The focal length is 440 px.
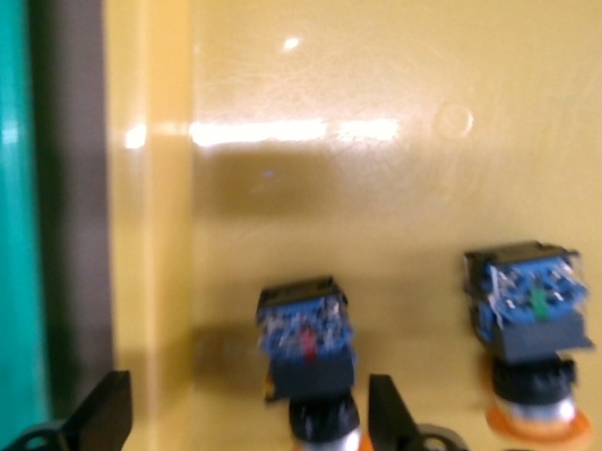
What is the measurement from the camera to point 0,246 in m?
0.182

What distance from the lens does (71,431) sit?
112 mm

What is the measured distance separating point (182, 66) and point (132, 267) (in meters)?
0.080

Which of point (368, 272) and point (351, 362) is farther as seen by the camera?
point (368, 272)

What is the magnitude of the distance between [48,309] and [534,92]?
22.8 centimetres

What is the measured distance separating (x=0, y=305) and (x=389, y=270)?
17.3 cm

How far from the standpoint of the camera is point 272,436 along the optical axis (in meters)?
0.205

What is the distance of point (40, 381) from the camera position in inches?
6.76

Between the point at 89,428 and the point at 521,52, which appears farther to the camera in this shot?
the point at 521,52

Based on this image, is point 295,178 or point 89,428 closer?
point 89,428

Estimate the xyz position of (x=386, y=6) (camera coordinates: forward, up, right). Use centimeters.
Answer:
(17.6, 8.8, 3.4)

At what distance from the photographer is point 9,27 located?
0.151 m

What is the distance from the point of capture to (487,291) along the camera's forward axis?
17.6 cm

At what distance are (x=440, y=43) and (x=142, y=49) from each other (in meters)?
0.116

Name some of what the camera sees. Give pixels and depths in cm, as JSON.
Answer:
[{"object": "yellow tray", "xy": [371, 68], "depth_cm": 18.0}, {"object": "orange-capped button", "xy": [309, 347], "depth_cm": 17.0}]

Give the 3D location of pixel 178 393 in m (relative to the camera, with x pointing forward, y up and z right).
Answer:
(0.187, -0.073, -0.053)

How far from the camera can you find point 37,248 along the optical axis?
18.4 centimetres

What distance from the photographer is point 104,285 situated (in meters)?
0.188
